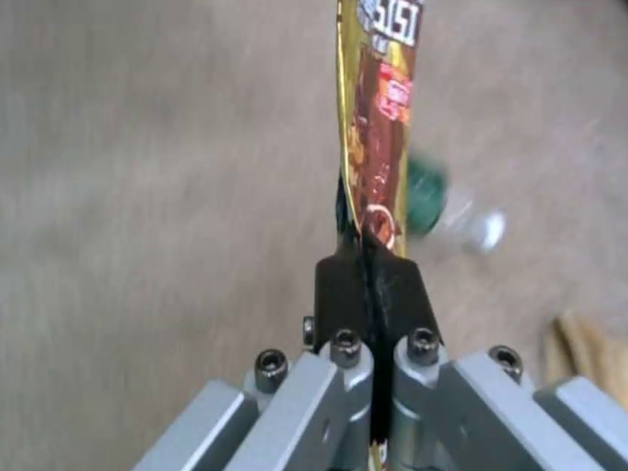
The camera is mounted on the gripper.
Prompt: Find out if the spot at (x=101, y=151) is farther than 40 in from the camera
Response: no

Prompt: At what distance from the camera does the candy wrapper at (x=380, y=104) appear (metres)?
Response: 0.144

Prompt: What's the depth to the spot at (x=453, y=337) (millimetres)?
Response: 424

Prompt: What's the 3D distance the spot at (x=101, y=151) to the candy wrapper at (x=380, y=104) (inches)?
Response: 13.3

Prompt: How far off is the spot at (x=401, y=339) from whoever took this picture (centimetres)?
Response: 9.6

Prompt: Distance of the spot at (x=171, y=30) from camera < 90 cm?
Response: yes

